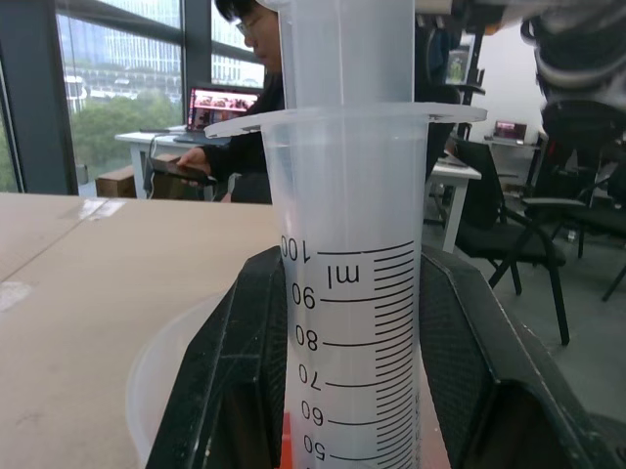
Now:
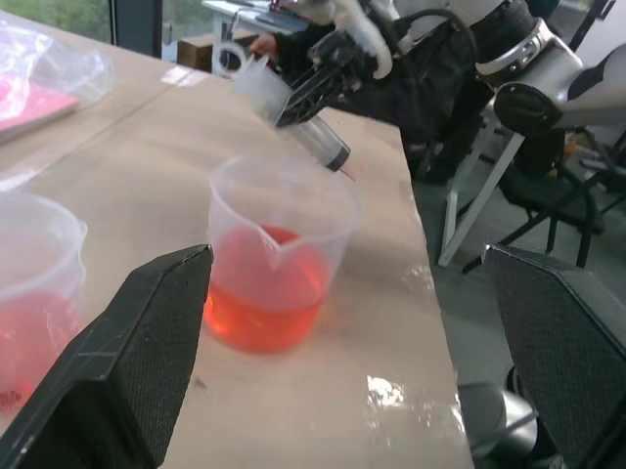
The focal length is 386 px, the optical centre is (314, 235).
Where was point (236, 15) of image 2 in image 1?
[153, 141]
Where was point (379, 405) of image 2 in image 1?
out of view
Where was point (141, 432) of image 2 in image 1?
on the gripper
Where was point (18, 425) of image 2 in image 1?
on the gripper
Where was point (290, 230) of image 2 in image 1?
hidden
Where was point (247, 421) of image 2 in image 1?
out of view
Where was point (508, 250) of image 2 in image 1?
on the gripper
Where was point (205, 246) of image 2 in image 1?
on the gripper
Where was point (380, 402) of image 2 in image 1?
out of view
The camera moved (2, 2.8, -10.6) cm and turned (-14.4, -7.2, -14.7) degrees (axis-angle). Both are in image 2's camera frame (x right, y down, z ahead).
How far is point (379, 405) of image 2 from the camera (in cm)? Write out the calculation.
In image 1: out of view, so can't triangulate
Depth by eye ≈ 23.7 cm
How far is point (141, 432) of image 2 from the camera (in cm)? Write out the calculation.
In image 1: it moves with the camera, so can't triangulate
Depth by eye ≈ 6.2 cm
